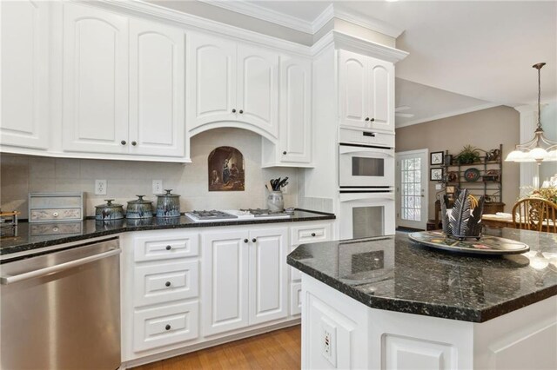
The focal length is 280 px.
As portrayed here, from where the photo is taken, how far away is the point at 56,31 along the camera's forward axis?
176 centimetres

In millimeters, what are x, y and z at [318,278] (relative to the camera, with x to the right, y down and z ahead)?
(126, 291, 881)

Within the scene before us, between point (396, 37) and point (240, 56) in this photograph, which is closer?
point (240, 56)

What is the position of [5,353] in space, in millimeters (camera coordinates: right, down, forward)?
(-1156, 717, 1202)

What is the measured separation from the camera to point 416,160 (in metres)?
6.67

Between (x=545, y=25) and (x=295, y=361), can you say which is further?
(x=545, y=25)

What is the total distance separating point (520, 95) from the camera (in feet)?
14.5

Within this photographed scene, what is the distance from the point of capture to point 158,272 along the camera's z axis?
182cm

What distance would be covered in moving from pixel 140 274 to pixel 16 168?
3.68ft

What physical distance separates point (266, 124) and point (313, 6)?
1089 mm

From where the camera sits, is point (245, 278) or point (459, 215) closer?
point (459, 215)

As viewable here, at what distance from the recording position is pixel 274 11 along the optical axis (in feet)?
8.26

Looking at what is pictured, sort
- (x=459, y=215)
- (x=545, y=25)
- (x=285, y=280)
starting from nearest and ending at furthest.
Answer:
1. (x=459, y=215)
2. (x=285, y=280)
3. (x=545, y=25)

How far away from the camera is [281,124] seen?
2518 mm

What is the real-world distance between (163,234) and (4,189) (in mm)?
1096

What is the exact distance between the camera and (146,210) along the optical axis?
6.95 ft

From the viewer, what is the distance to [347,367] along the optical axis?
0.83 m

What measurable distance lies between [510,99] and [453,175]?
1.67 metres

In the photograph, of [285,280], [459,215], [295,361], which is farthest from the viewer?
[285,280]

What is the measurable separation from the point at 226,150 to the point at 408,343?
2179mm

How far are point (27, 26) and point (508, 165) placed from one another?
260 inches

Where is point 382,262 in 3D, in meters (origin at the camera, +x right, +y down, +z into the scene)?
(0.35, 0.27, 0.97)

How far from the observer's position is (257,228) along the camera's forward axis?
6.89 feet
